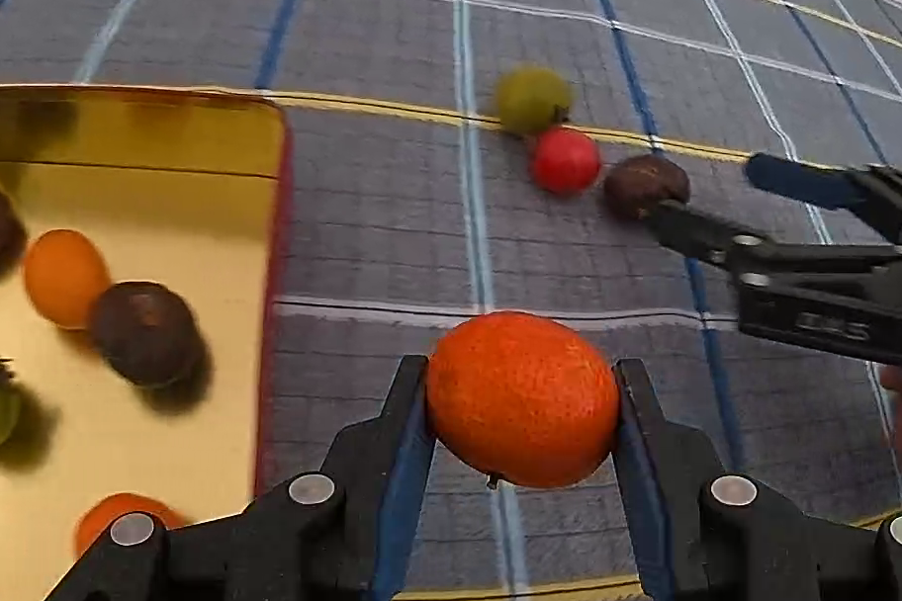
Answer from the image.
* **more distant: the orange fruit at pixel (524, 400) or the dark brown fruit at pixel (145, 333):** the dark brown fruit
* **the dark brown fruit at pixel (145, 333)–the orange fruit at pixel (524, 400) distance:** 137 millimetres
* **the red tomato at pixel (563, 168) est. width:** 30 millimetres
